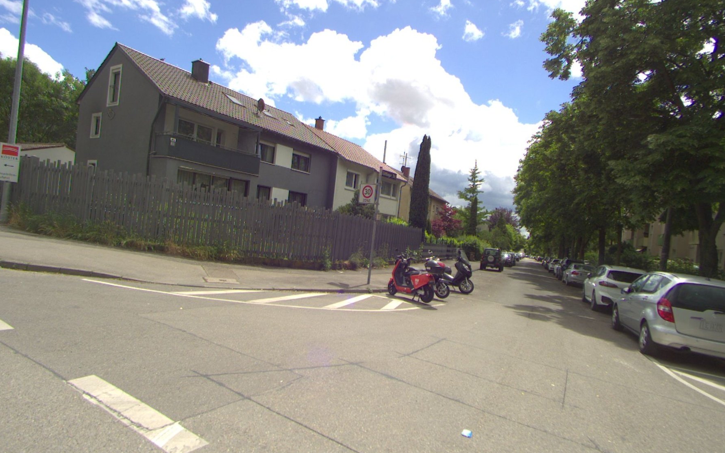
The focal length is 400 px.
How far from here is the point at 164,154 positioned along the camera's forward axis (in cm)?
1874

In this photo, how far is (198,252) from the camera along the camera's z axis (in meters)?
11.2

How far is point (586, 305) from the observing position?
14807mm

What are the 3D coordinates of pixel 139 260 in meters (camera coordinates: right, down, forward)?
(-5.22, 0.77, 9.38)

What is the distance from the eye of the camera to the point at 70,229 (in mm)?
10600

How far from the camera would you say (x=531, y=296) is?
1520cm

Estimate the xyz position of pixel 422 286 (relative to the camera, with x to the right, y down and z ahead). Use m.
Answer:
(1.55, 1.52, 10.50)

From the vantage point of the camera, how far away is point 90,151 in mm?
23218

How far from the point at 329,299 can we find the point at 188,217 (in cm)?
513

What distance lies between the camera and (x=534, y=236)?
229 feet

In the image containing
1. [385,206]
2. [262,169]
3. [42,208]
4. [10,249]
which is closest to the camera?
[10,249]

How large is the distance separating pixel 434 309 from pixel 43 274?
25.8ft

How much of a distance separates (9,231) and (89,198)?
194 centimetres

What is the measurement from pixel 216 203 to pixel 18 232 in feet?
15.9

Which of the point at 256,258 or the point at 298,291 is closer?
the point at 298,291

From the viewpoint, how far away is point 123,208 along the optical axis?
10924 millimetres

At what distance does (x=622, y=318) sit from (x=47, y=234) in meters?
14.7

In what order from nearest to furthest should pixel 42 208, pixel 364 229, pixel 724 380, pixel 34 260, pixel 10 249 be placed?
pixel 724 380 → pixel 34 260 → pixel 10 249 → pixel 42 208 → pixel 364 229

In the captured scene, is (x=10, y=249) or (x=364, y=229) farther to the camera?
(x=364, y=229)

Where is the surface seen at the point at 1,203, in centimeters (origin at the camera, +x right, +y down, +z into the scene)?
(-1028, -64, 1137)

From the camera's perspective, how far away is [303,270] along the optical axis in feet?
40.9

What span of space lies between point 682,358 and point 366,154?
30916 millimetres

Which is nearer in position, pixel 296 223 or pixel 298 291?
pixel 298 291
